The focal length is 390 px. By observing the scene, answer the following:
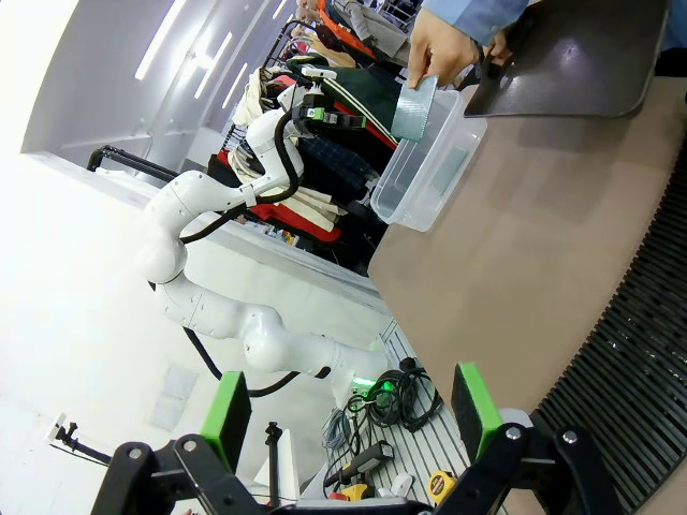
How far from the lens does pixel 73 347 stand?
1.957m

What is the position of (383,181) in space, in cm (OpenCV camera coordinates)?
(9.8, -21.2, 94.8)

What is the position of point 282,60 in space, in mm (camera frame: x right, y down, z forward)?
(-326, -1096, 1845)

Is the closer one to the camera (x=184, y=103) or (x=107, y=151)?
(x=107, y=151)

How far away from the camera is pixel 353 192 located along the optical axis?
207.7 cm

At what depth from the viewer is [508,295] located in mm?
544

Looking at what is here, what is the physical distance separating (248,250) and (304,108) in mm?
1411

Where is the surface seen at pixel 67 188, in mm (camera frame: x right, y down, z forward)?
(-1466, -417, 1656)

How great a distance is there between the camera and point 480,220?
26.97 inches

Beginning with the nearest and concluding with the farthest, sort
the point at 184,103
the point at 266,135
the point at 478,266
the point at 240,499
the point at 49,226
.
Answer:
the point at 240,499
the point at 478,266
the point at 266,135
the point at 49,226
the point at 184,103

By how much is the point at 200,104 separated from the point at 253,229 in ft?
12.381

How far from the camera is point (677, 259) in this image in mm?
284

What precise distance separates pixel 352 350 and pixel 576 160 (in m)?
0.725

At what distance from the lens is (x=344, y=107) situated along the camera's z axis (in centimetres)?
178.9

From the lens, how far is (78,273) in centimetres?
182.1

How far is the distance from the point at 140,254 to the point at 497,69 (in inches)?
33.08

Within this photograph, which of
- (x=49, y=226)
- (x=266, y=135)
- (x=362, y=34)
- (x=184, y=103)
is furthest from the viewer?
(x=184, y=103)

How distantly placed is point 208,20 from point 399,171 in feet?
12.484

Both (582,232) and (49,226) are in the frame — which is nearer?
(582,232)

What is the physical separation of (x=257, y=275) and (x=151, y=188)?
0.853 m

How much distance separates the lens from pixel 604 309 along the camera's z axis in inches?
14.69

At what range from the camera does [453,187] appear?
0.815 m

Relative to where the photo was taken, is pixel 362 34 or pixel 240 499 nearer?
pixel 240 499
